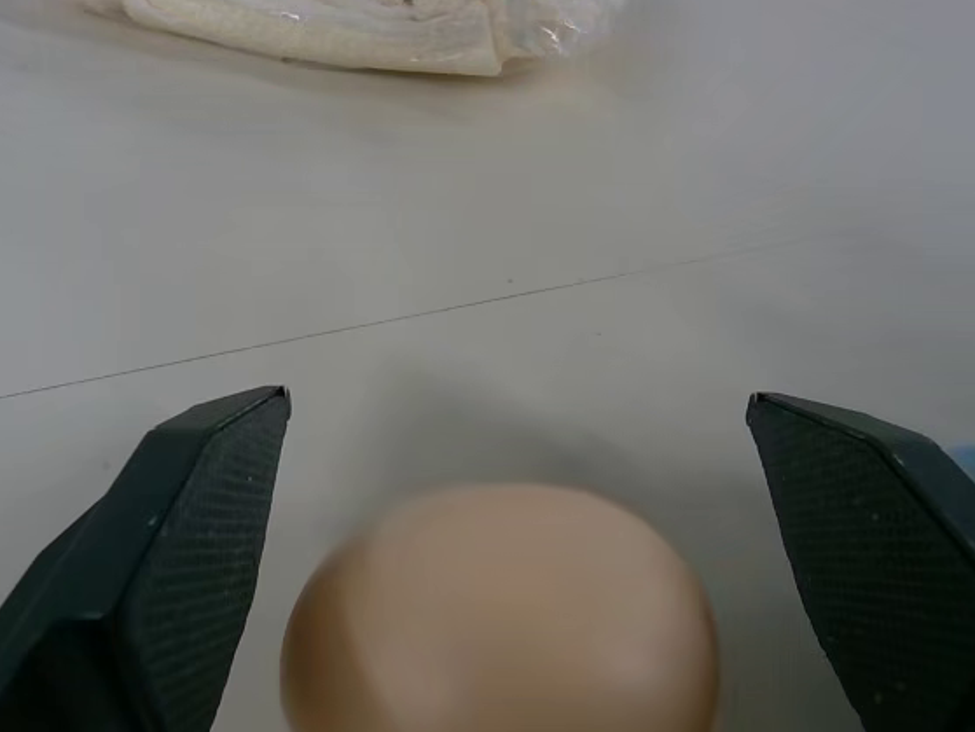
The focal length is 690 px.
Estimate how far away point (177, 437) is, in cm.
7.3
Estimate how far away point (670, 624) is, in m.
0.08
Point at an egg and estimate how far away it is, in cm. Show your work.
Location: (507, 635)
Edges: (285, 636), (715, 636)
Span in the image = 715 - 285 = 430 px
Real span ≈ 5.1 cm
Distance from the camera = focal length * real span / span in the image = 690 * 5.1 / 430 = 8.2 cm
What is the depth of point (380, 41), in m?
0.21
